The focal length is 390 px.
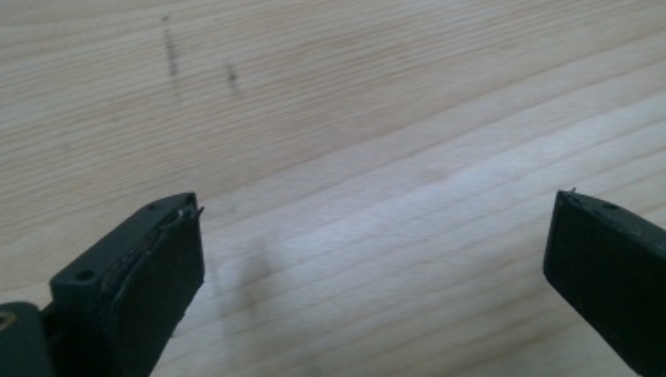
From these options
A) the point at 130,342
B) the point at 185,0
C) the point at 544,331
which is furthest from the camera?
the point at 185,0

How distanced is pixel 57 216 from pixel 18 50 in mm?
77

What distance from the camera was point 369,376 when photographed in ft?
0.351

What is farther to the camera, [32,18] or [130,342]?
[32,18]

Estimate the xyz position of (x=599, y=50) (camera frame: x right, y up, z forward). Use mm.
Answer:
(94, 49, 134)

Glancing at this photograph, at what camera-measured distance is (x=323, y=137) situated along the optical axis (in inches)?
5.17

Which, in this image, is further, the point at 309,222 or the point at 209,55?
the point at 209,55

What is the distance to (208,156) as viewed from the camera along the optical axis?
0.132 m

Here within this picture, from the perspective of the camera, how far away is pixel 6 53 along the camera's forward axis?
15.3cm

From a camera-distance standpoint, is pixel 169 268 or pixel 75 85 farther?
pixel 75 85

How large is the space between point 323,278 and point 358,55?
0.081m

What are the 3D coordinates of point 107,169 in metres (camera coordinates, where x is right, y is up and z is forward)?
(-0.079, 0.007, 0.133)

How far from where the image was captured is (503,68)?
135mm

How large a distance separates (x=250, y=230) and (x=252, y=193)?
0.012m

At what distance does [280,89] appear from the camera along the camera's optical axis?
0.454 ft

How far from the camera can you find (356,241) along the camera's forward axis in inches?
4.69

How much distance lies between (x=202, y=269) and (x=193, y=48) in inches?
3.71

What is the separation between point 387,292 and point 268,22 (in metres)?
0.110

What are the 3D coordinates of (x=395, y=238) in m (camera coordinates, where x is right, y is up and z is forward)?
(0.019, -0.015, 0.119)

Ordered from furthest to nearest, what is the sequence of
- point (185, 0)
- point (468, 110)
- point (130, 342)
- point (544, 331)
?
point (185, 0), point (468, 110), point (544, 331), point (130, 342)

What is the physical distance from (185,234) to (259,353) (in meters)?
0.048

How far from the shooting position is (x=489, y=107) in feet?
0.427

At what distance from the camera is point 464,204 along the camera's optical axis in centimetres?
12.0
